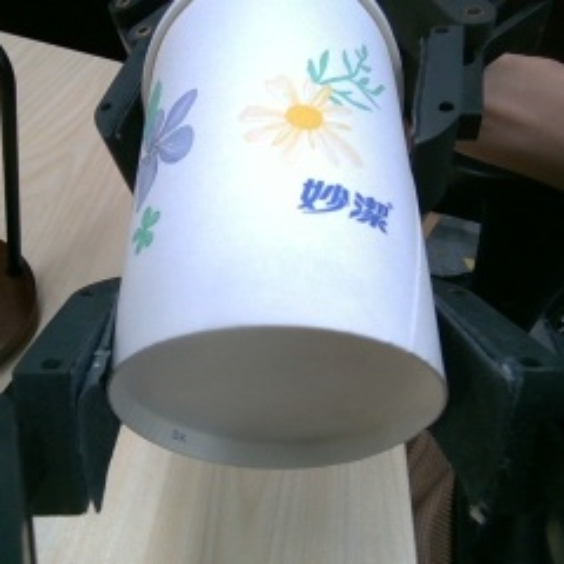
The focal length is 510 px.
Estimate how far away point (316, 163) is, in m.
0.069
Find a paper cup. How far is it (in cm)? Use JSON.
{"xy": [278, 370], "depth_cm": 6.5}
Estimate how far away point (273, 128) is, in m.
0.073
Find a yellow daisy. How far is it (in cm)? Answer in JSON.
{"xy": [292, 123], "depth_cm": 7.3}
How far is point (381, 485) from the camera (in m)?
0.227
